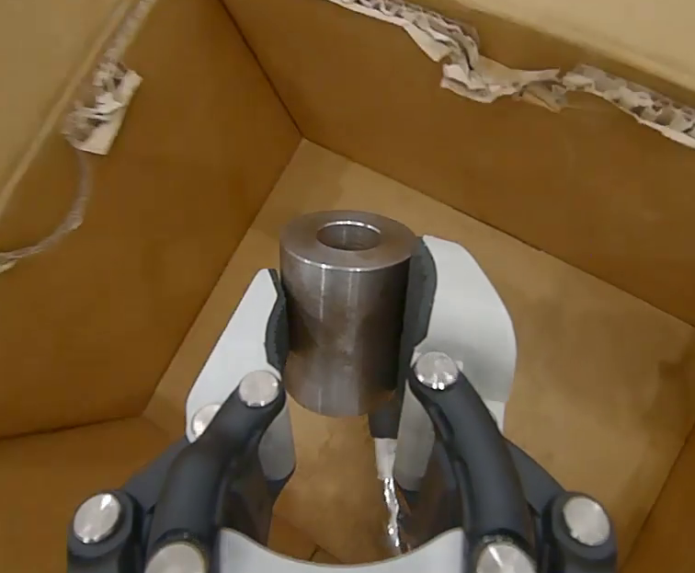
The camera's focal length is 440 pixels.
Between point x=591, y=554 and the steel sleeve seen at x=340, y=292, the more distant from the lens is the steel sleeve seen at x=340, y=292.
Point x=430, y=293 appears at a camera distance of 10.1 cm.
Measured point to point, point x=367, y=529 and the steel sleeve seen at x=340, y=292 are 21.0 cm apart.
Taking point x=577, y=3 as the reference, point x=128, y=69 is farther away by 4.8 cm.
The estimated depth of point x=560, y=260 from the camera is 27.2 cm.
